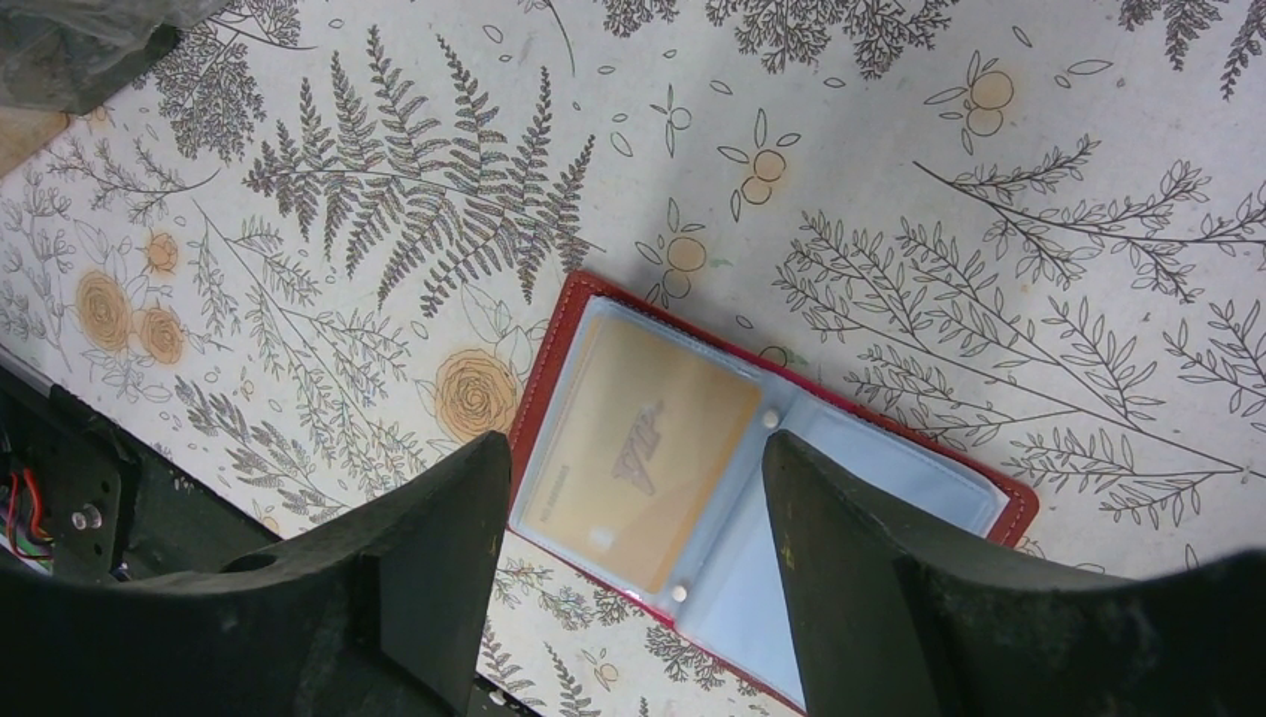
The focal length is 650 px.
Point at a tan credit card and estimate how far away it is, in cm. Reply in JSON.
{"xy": [657, 414], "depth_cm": 21.0}
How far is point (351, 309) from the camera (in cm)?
25.9
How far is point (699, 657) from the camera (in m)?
0.23
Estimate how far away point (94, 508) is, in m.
0.33
